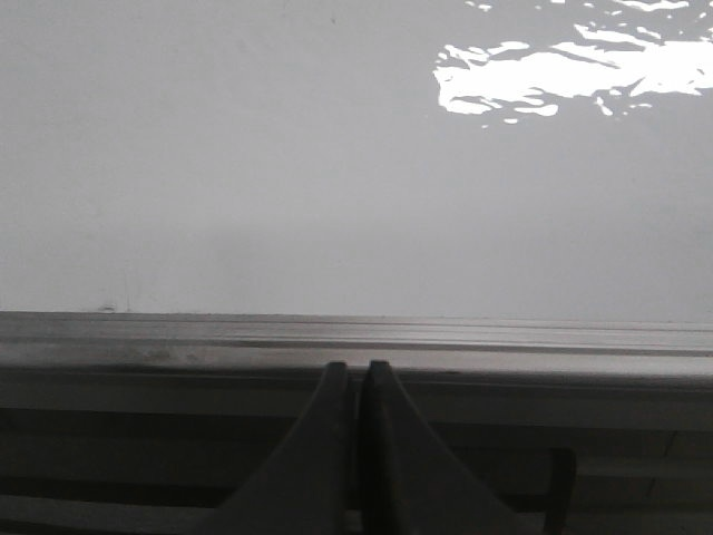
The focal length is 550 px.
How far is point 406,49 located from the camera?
208mm

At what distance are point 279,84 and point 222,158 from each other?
0.04 meters

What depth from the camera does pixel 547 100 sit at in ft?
0.65

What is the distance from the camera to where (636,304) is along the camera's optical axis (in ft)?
0.61

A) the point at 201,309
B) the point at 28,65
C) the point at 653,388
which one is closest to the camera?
the point at 653,388

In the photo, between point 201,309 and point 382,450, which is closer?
point 382,450

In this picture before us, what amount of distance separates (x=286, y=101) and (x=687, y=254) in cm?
15.1

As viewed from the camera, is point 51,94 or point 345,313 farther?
point 51,94

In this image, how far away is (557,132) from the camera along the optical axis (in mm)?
196

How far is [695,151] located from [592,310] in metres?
0.07

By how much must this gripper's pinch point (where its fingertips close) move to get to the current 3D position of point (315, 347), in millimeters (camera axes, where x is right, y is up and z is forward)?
(-14, -2, 72)

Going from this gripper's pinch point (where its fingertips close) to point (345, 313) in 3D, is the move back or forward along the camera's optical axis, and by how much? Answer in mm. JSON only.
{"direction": "forward", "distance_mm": 79}

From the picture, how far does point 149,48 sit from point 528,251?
16.6cm

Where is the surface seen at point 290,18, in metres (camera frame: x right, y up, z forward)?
(-0.026, 0.088, 0.215)

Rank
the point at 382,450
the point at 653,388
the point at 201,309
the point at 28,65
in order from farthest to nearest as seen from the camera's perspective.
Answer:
the point at 28,65, the point at 201,309, the point at 653,388, the point at 382,450

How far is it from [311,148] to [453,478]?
0.15 m

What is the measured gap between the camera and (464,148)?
20.0cm

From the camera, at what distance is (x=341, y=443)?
0.08m

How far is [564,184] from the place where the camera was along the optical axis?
0.19 m

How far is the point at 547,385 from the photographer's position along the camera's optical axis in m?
0.18

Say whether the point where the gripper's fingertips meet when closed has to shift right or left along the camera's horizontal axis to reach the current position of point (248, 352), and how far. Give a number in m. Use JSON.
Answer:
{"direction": "left", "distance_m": 0.037}

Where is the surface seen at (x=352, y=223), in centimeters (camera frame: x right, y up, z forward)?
(-0.2, 0.8, 20.1)

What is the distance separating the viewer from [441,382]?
18.5 cm

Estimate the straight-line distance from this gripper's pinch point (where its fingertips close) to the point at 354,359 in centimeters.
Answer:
6.9

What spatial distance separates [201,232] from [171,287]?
0.075 feet

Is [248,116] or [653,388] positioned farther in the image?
[248,116]

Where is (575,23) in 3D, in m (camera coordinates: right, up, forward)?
(0.079, 0.080, 0.201)
